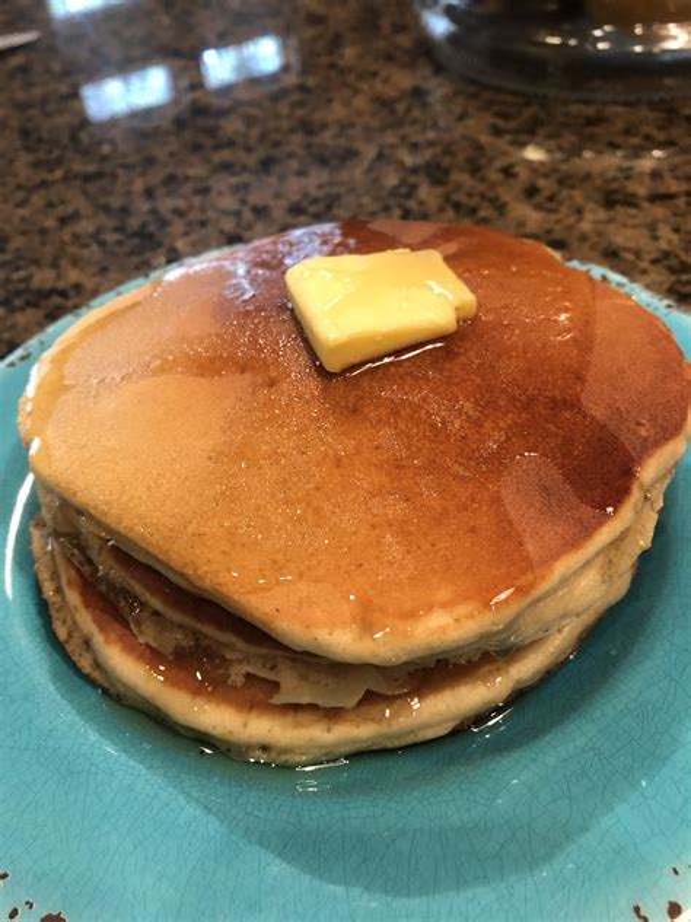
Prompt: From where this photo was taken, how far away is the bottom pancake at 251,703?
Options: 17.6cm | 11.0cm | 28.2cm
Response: 28.2cm

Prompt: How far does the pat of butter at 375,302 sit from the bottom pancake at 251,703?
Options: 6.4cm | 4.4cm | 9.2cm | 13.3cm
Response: 9.2cm

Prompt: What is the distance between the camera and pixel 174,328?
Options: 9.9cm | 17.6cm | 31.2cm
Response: 31.2cm

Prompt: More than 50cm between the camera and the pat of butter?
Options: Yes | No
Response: No

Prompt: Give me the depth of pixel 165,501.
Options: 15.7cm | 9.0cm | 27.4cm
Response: 27.4cm

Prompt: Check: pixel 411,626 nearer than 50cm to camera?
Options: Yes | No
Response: Yes

